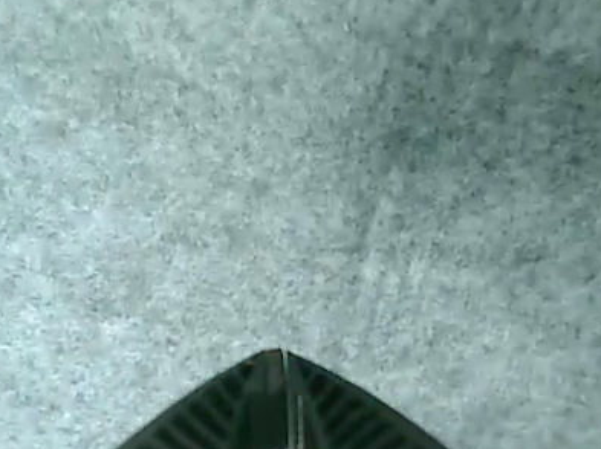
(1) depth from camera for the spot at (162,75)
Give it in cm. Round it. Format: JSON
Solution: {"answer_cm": 17}
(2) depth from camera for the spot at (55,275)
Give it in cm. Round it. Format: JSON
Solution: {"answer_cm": 18}
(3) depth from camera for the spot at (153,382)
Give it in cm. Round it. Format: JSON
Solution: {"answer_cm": 19}
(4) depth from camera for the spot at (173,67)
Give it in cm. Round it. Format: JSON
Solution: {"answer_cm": 16}
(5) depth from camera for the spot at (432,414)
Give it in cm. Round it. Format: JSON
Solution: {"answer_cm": 19}
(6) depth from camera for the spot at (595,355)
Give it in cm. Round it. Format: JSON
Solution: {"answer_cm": 18}
